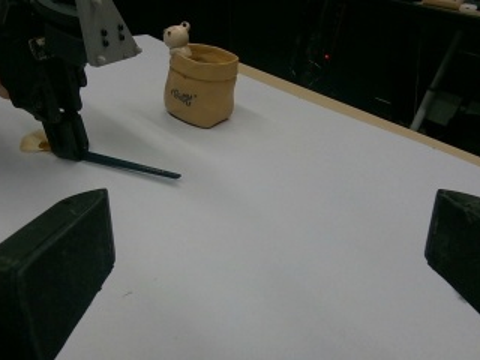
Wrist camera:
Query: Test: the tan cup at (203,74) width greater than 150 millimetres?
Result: no
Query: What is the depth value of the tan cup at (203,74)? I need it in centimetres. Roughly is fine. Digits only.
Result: 35
